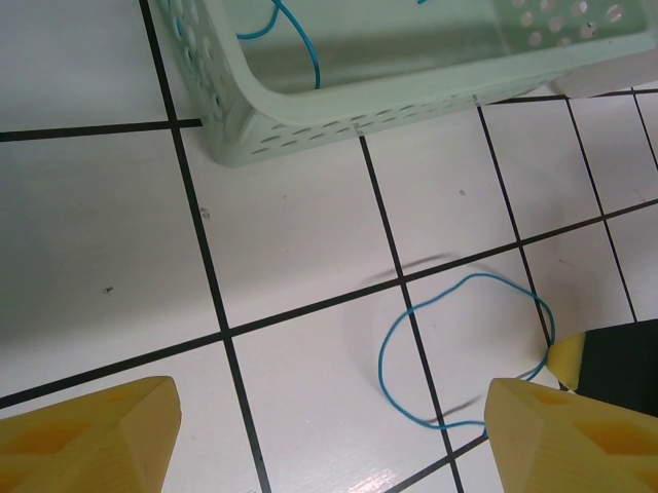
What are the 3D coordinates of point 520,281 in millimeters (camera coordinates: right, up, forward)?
(127, -22, 264)

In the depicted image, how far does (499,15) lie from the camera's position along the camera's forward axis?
0.29m

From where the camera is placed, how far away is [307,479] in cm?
18.6

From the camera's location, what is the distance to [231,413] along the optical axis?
0.582 ft

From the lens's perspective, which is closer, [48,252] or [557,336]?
[48,252]

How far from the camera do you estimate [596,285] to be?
0.973 feet

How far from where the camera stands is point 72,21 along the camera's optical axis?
0.579 ft

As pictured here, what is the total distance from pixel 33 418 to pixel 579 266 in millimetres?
322

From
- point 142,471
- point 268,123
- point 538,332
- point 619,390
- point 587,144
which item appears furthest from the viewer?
point 587,144

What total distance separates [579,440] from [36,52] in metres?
0.22

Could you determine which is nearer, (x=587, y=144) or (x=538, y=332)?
(x=538, y=332)

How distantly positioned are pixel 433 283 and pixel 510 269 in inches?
2.52

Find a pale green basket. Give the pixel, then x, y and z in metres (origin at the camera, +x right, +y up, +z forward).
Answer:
(411, 92), at (0.030, 0.055, 0.143)

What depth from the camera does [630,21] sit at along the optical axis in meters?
0.23

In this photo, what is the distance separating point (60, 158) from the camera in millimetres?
166

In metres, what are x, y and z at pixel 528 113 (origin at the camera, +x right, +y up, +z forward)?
(0.148, 0.099, 0.296)

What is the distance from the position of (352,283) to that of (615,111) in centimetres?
30.2

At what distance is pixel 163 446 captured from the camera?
0.291 ft
